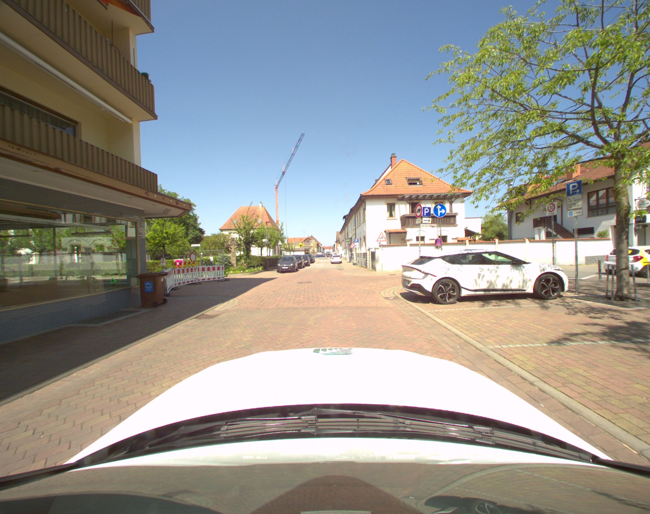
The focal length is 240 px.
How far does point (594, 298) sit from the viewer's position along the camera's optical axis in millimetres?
6612

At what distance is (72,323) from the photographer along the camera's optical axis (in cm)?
583

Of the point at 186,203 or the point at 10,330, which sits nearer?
the point at 10,330

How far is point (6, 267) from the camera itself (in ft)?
29.2

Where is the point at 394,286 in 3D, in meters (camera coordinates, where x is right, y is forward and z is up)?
(2.91, 10.98, -1.39)

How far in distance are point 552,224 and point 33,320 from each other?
3444 centimetres

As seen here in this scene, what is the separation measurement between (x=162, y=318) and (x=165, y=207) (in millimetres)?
3572

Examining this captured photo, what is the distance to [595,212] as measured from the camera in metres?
21.7

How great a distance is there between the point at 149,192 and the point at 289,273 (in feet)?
46.7

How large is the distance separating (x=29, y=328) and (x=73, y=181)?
3.12m

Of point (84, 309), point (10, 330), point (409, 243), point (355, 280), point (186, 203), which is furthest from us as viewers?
point (409, 243)

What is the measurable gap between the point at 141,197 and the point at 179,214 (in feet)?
9.38

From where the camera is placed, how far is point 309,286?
37.3 feet

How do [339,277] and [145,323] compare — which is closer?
[145,323]

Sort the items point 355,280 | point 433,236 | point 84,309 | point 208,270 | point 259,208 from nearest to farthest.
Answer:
point 84,309
point 355,280
point 208,270
point 433,236
point 259,208

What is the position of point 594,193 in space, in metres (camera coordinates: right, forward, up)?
(23.61, 21.67, 5.46)

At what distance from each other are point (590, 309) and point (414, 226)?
52.3 feet

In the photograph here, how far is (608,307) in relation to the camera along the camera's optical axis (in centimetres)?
572

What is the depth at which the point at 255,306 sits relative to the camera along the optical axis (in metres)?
7.49

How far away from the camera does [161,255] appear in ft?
33.7

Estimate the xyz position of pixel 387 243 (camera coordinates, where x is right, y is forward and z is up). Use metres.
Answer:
(5.40, 22.77, 1.09)

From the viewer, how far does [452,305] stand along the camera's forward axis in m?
6.74
